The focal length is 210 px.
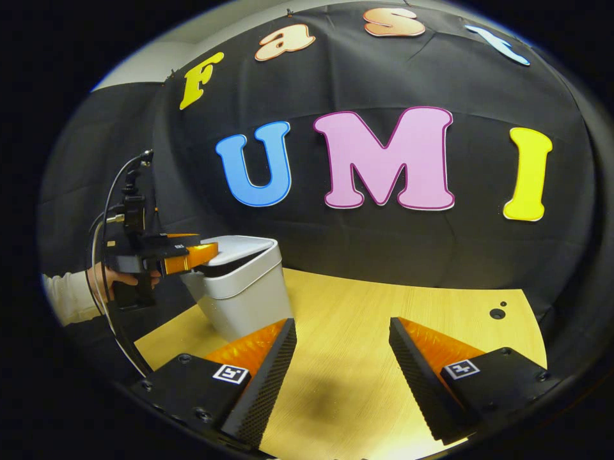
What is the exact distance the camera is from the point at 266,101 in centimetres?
60.8

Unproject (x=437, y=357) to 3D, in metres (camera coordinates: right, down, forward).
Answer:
(0.066, 0.077, 0.071)

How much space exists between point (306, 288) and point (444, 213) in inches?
21.99

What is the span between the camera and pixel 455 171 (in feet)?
1.375

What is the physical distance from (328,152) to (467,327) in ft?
2.378

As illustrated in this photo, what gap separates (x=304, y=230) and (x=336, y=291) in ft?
0.925

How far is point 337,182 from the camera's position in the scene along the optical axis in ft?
2.009

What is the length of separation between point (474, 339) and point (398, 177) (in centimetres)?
56.2

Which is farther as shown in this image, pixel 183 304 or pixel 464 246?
pixel 183 304

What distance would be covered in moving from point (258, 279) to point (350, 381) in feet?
1.113

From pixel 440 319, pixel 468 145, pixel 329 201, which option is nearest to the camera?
pixel 468 145

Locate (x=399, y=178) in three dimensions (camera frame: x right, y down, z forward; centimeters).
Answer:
(25.3, -16.5, 51.1)

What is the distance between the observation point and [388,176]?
1.721ft

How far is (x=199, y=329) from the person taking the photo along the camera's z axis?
57.4 centimetres

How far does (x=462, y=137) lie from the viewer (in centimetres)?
36.6

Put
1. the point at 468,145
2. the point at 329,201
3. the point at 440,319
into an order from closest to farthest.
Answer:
the point at 468,145, the point at 440,319, the point at 329,201

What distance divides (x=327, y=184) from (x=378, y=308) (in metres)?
0.473

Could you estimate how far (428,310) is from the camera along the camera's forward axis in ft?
1.644

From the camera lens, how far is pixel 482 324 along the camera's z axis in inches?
14.11

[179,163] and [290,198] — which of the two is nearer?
[290,198]

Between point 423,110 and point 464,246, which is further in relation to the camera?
point 464,246

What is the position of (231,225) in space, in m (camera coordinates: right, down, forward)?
(-0.379, -0.029, 0.983)

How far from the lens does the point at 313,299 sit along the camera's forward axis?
26.39 inches
